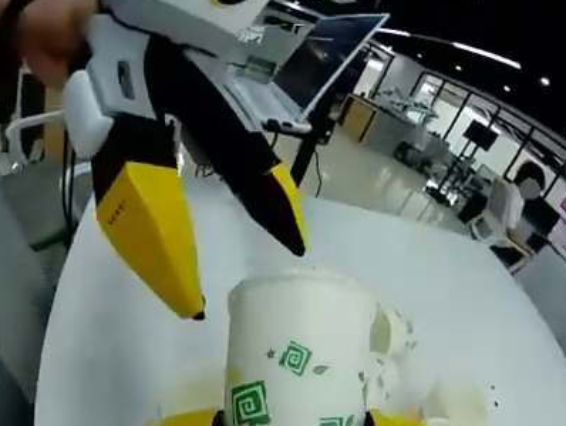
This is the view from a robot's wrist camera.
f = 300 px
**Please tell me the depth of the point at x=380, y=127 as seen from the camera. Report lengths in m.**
About 4.447 m

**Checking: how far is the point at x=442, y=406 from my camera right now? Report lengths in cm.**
About 20.3 cm

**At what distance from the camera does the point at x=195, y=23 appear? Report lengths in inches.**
About 4.7 in

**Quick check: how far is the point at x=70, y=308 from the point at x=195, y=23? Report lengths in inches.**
About 11.2 in

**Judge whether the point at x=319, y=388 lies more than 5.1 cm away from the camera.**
Yes

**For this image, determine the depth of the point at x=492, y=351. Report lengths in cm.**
About 42.4 cm

